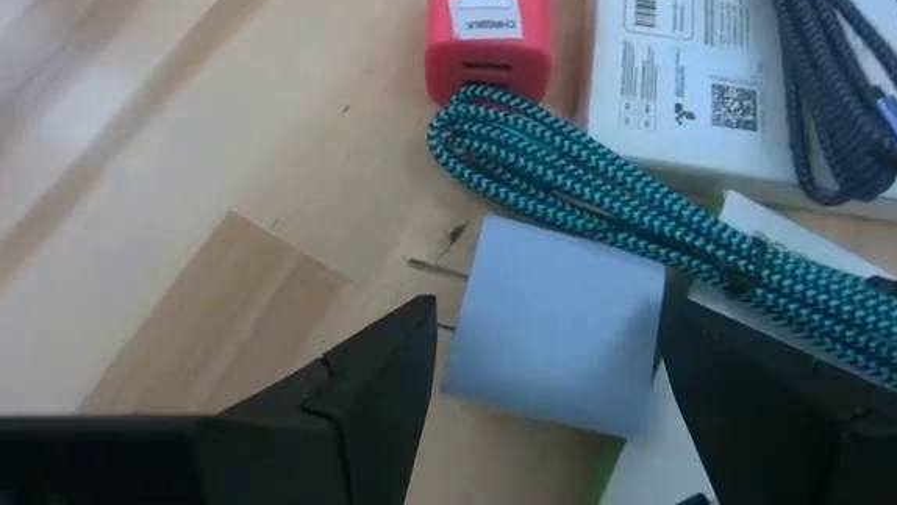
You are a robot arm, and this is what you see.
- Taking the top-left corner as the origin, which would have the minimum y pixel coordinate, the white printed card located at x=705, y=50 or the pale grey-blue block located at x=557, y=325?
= the white printed card
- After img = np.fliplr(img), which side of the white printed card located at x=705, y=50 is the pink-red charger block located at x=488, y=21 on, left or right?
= right
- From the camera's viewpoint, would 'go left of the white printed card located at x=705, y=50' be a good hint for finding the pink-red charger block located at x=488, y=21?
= yes
